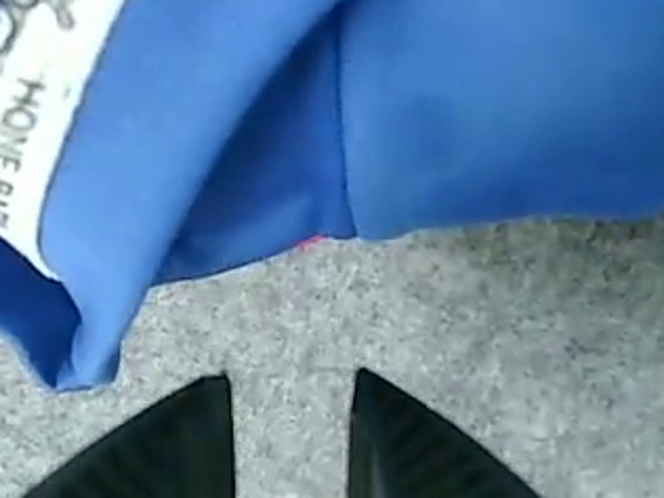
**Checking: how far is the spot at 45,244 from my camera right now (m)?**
0.119 meters

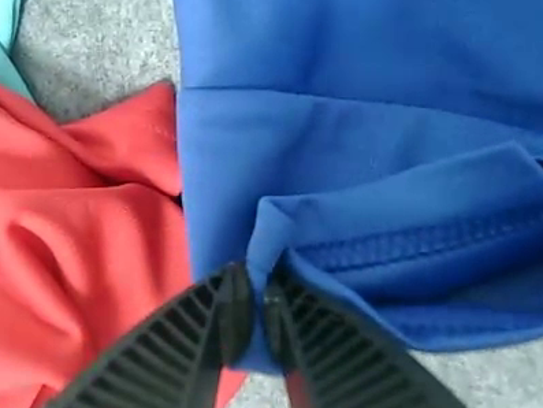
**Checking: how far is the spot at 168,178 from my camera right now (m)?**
0.182 meters

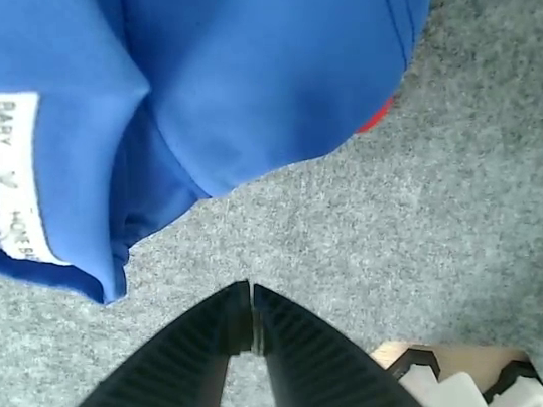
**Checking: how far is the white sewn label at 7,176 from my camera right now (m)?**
0.100 meters

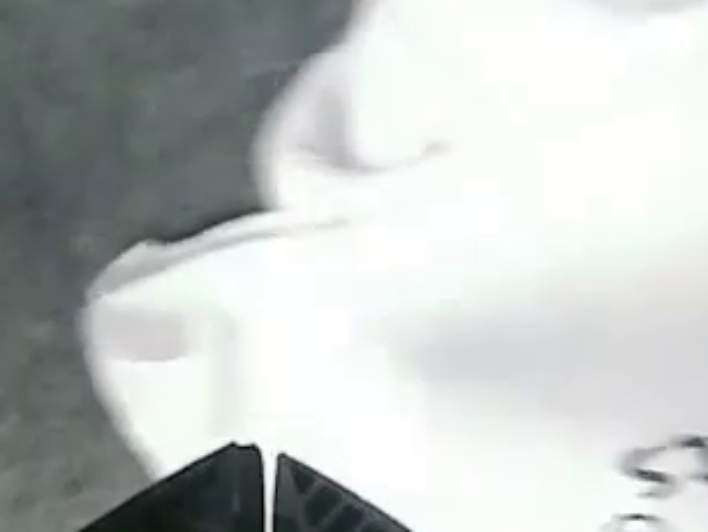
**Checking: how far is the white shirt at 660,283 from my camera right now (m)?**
0.164 meters

